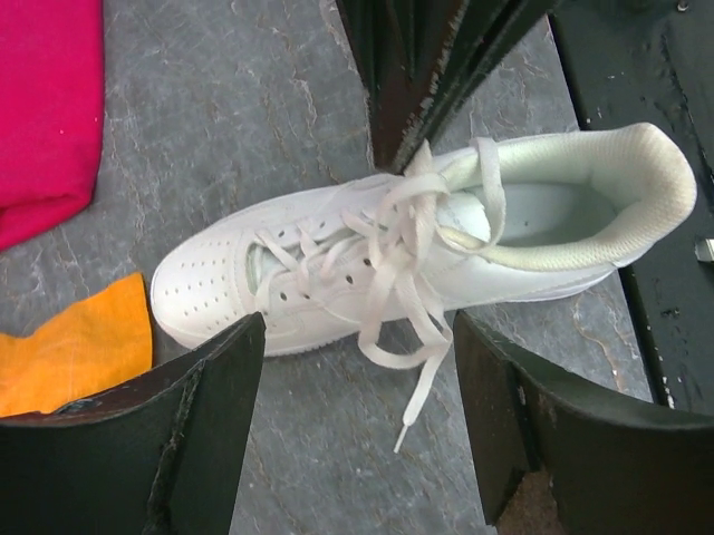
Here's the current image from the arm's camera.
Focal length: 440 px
Question: Which side of the red cloth at (50, 38) do I nudge, right or left, so it ends up closer to the middle of the image?
Answer: left

Question: If the two vertical halves of the frame changed places, would the part of the red cloth at (50, 38) be found to the right of the centre line?
Answer: yes

